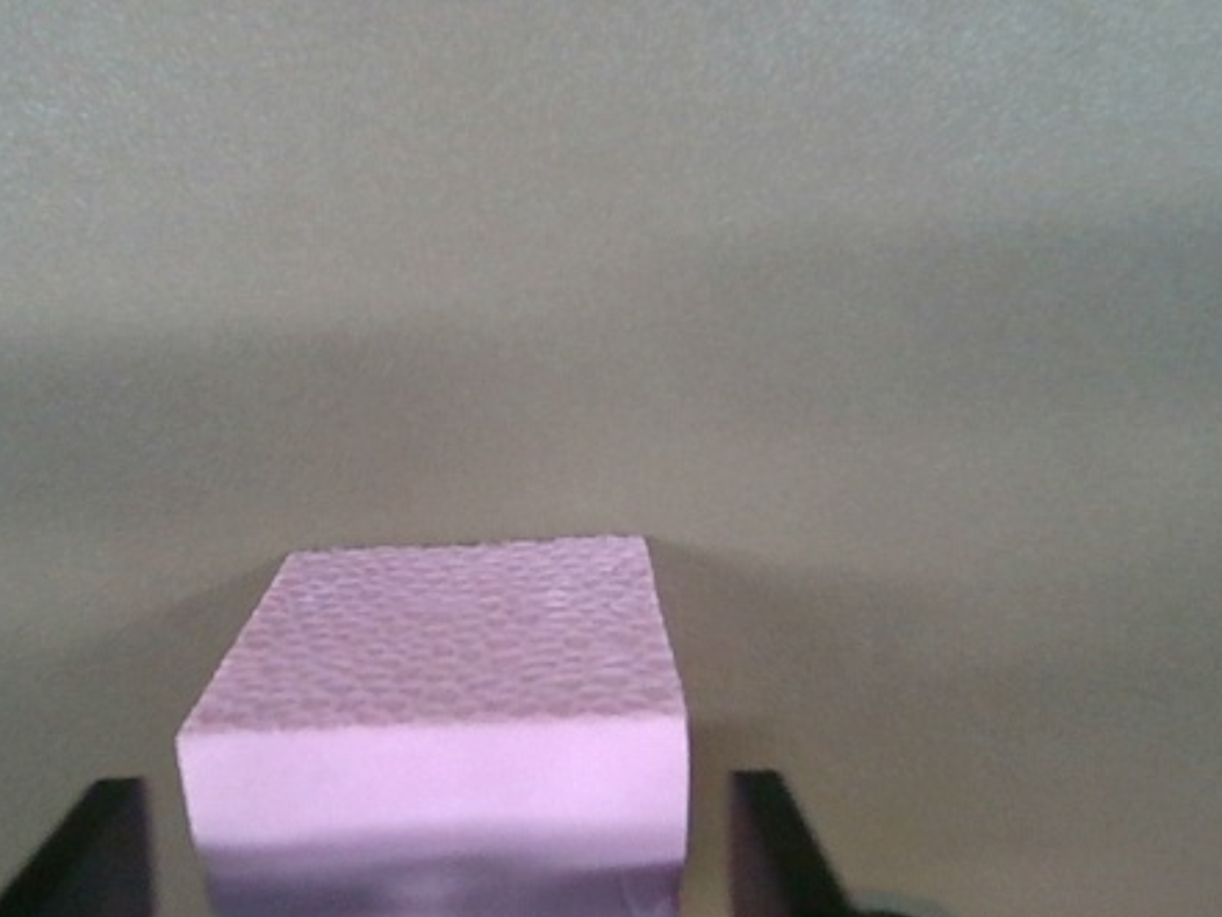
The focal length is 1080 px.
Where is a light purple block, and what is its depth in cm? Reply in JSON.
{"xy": [439, 749], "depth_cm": 11.7}
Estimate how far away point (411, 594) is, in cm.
15.8
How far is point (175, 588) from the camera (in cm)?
18.3
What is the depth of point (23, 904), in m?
0.12
